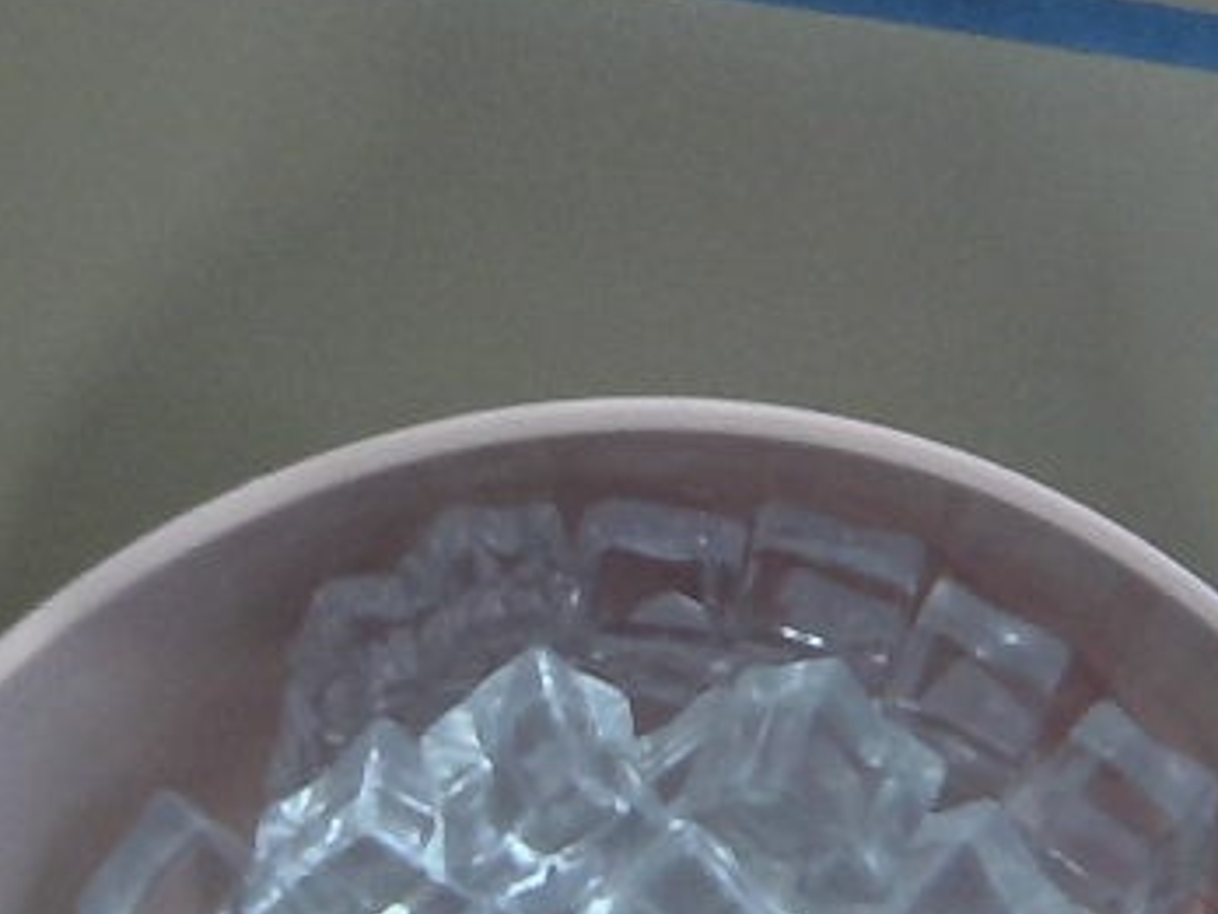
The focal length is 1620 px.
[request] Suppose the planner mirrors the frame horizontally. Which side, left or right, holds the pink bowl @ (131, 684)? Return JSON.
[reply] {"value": "right"}
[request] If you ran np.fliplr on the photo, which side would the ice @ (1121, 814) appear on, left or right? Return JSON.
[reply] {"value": "left"}
